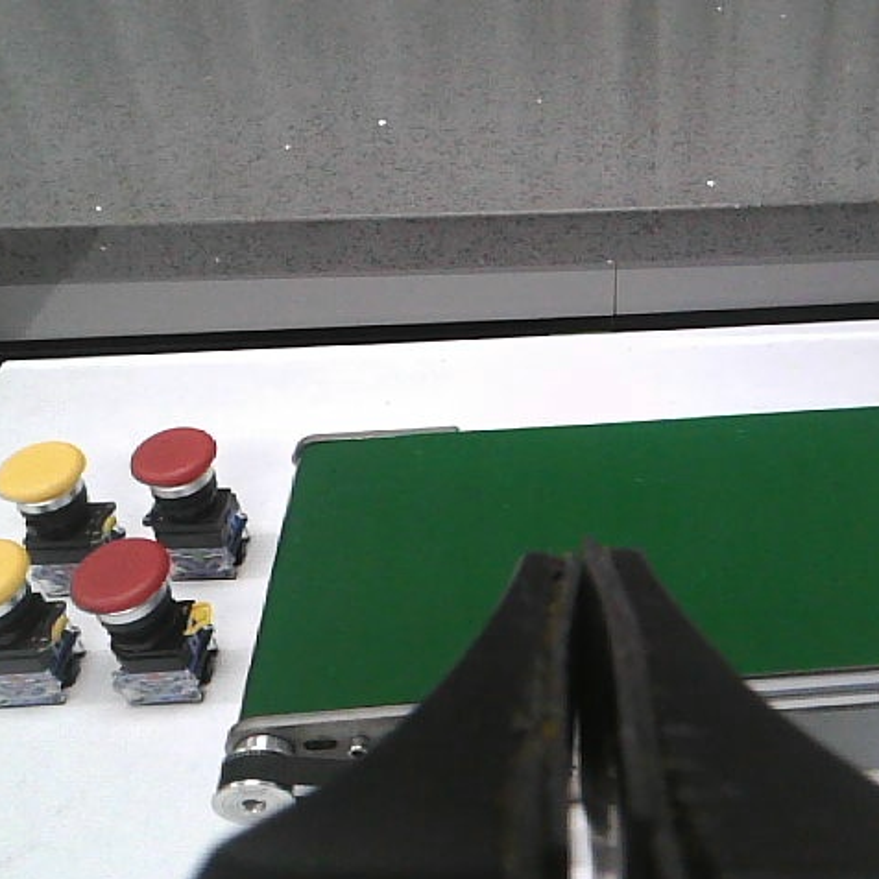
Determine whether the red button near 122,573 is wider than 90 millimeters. no
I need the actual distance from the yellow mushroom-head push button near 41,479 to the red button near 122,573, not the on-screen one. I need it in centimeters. approx 8.1 centimeters
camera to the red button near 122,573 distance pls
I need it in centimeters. 36.6 centimeters.
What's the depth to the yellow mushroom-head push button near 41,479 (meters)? The depth is 0.411 meters.
